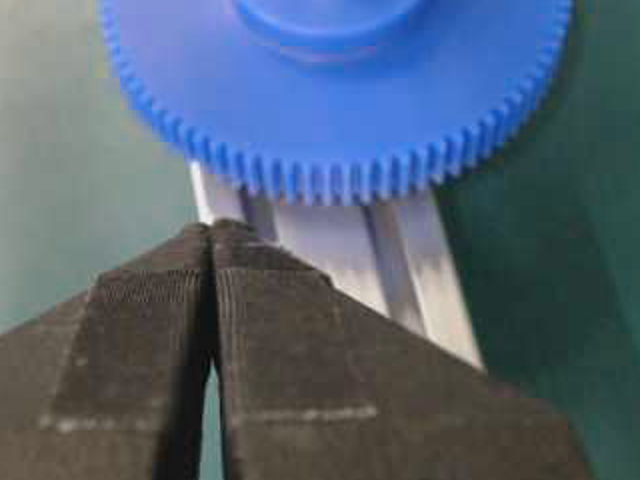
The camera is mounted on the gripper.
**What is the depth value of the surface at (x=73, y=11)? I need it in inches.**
15.8 inches

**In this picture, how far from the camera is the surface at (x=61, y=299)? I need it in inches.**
13.8 inches

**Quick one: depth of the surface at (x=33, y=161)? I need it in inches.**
14.7 inches

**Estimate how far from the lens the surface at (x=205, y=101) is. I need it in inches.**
12.4 inches

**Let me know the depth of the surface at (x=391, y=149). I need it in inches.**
12.0 inches

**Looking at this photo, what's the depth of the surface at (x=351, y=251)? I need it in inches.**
13.3 inches

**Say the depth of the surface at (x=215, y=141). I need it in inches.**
12.1 inches

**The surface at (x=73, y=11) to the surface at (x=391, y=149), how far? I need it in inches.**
5.6 inches

